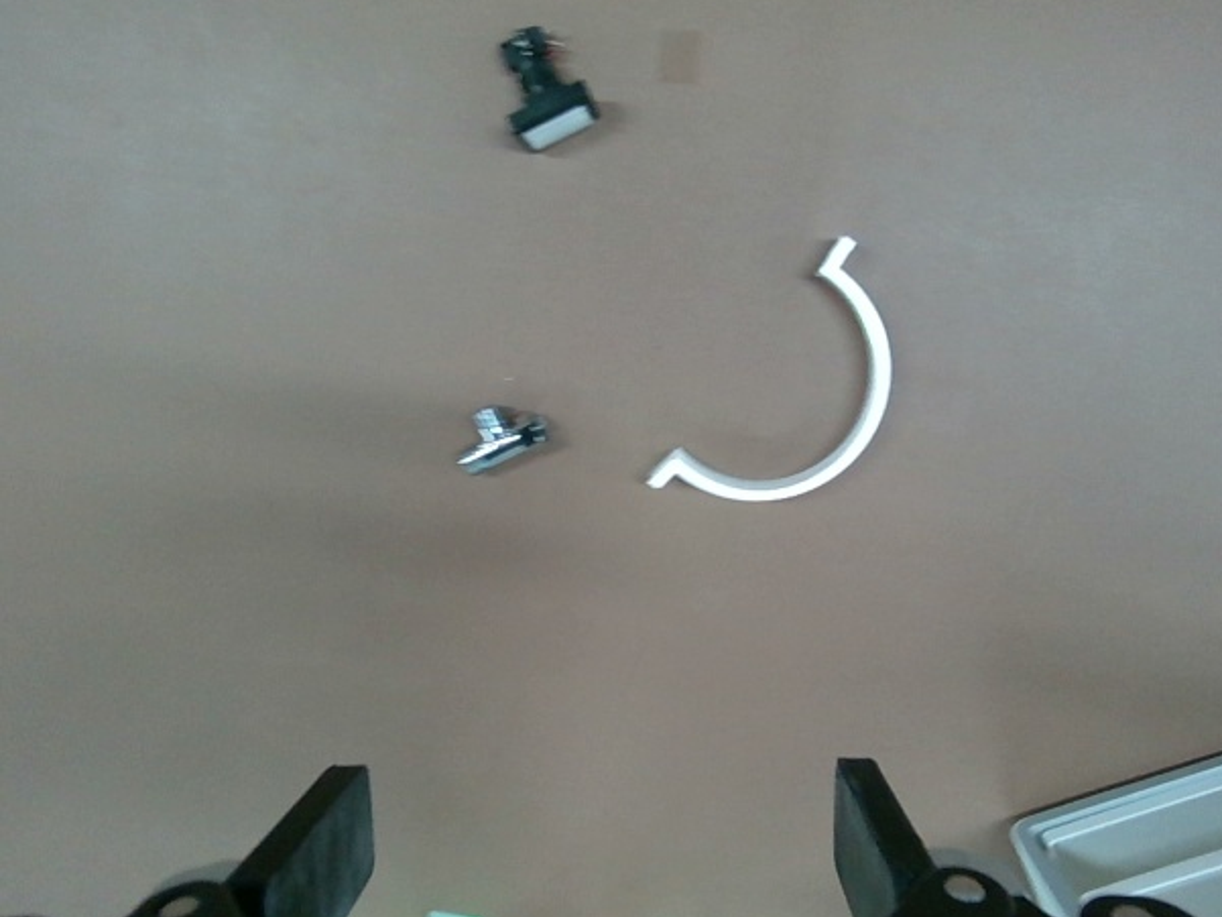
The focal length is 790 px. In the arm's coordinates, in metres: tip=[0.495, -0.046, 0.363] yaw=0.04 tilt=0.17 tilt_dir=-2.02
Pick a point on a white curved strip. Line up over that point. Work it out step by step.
White curved strip: pixel (680, 464)
Where the gripper would land: (683, 447)
Gap right in the picture: about -0.002 m
Gap up in the picture: about -0.008 m
Picture right, in the arm's axes = (cos(yaw), sin(yaw)) = (cos(0.04), sin(0.04)) = (0.999, 0.040)
Picture up, in the arm's axes = (-sin(yaw), cos(yaw)) = (-0.040, 0.999)
Move = gap right * picture right + gap up * picture up = -0.002 * (0.999, 0.040) + (-0.008) * (-0.040, 0.999) = (-0.002, -0.008) m
Target = tip + move = (0.495, -0.046) + (-0.002, -0.008) = (0.493, -0.054) m
Length of the move = sqrt((-0.002)^2 + (-0.008)^2) = 0.008 m
Lined up before the move (within 0.02 m)? 0.008 < 0.02, so yes
